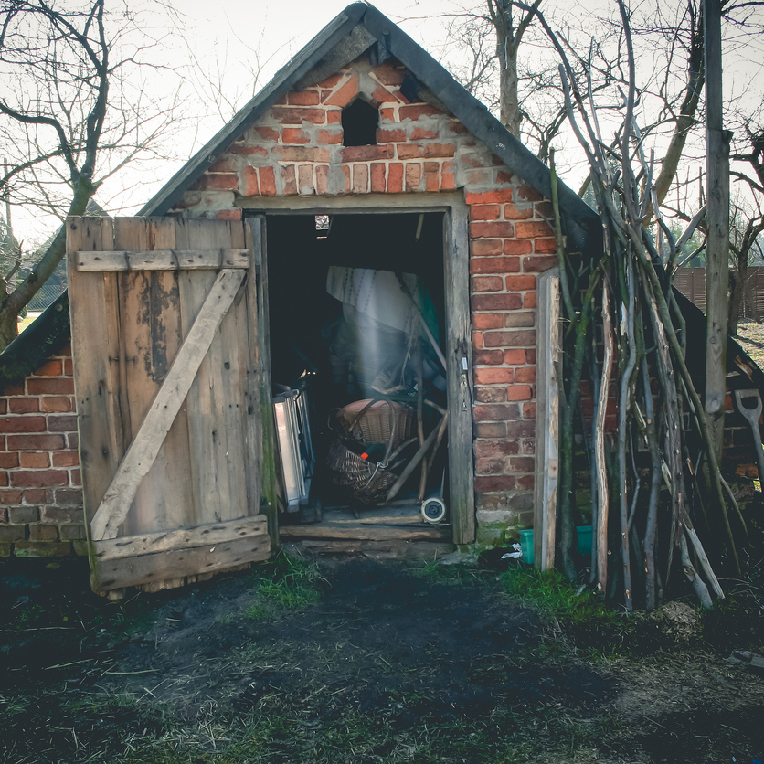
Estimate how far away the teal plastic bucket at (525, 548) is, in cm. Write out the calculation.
Edges: (526, 529), (529, 564)
True span ≈ 22.0 cm
Apparent span = √((529 - 526)² + (564 - 529)²) = 35 px
Focal length ≈ 570 px
Depth = focal length · true span / apparent span = 570 · 22.0 / 35 = 358.3 cm
